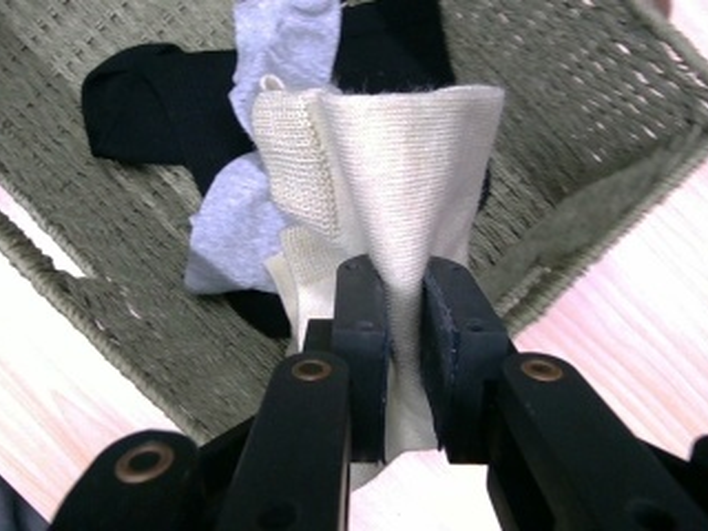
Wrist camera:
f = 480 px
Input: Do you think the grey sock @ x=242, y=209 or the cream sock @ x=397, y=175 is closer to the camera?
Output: The cream sock
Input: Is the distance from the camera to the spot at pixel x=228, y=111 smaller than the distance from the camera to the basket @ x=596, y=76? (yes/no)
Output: No
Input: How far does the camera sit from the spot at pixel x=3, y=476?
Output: 32.3cm
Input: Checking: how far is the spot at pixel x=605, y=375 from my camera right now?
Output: 31.6cm
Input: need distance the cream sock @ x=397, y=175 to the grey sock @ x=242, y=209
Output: 19.8cm
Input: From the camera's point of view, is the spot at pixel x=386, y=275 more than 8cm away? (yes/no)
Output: Yes
